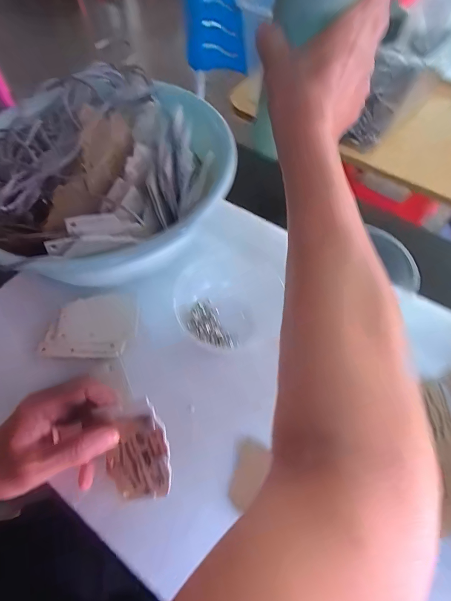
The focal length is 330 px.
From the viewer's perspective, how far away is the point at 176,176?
36.4 centimetres

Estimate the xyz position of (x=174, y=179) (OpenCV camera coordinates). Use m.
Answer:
(-0.058, -0.128, 0.364)

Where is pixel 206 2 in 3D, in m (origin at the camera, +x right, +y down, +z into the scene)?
(-0.058, -0.760, 0.905)

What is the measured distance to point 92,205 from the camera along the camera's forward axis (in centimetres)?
31.5

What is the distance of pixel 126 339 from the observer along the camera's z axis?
33.7 cm

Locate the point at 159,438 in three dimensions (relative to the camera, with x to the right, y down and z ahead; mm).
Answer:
(-53, 109, 252)

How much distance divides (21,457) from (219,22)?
1.148 m

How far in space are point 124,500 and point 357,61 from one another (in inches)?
15.26

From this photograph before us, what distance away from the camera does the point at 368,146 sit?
58.0 centimetres

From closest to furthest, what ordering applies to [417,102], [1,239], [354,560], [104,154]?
[354,560], [1,239], [104,154], [417,102]

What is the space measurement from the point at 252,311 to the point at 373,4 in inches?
10.08

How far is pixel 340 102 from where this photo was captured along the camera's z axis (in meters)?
0.274

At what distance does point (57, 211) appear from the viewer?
0.300 m

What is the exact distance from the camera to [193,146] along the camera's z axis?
37.0cm

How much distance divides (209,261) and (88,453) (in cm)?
22.2

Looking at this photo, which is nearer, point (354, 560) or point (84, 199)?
point (354, 560)

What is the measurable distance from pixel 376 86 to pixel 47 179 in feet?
2.022

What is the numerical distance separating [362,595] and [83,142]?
392 millimetres

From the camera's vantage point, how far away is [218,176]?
0.343 m

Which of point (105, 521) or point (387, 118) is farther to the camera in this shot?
point (387, 118)

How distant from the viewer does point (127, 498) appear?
26.7 cm

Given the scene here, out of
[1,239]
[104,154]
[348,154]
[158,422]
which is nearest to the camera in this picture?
[158,422]
